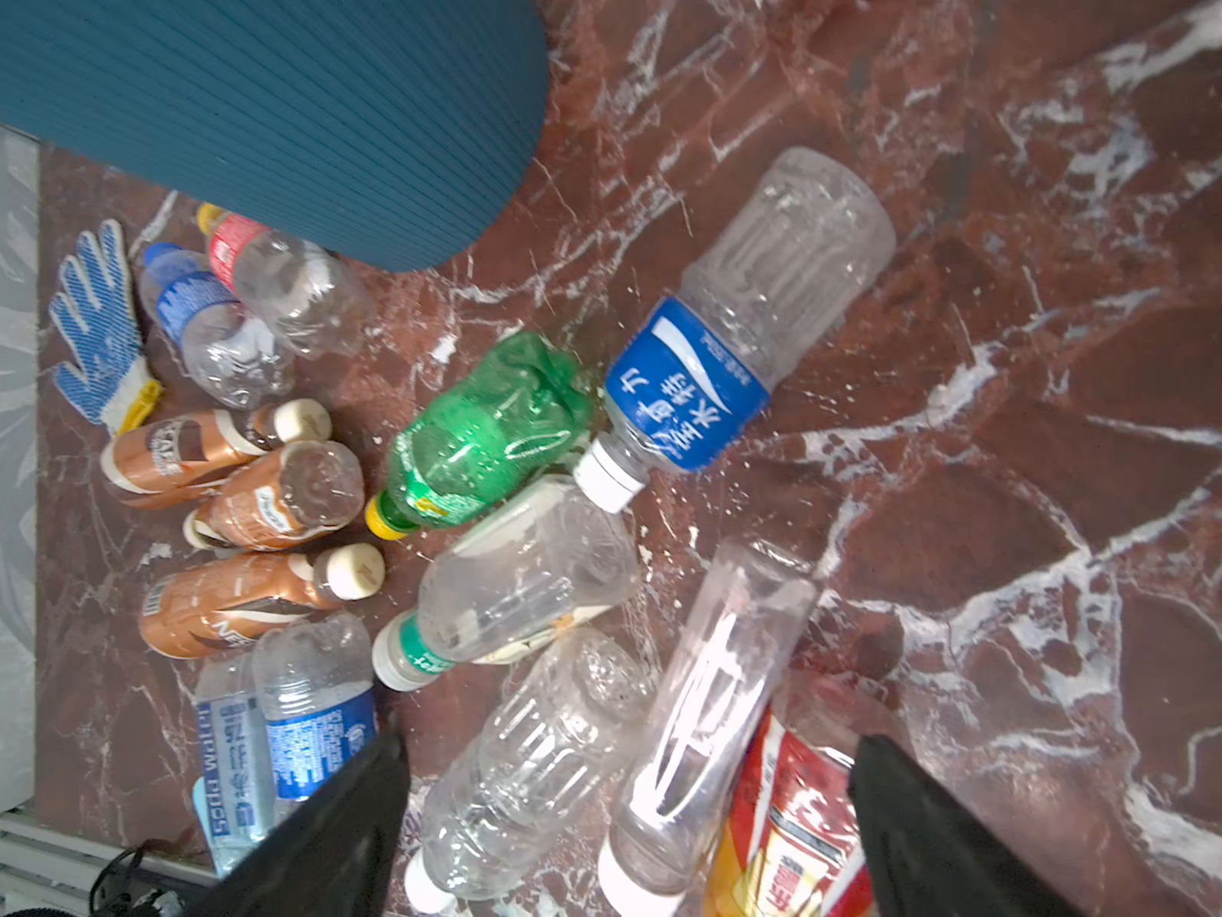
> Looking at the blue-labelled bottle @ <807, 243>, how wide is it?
5.5 cm
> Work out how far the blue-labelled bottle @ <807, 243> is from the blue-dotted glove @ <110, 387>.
61.6 cm
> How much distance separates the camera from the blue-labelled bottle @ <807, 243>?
19.6 cm
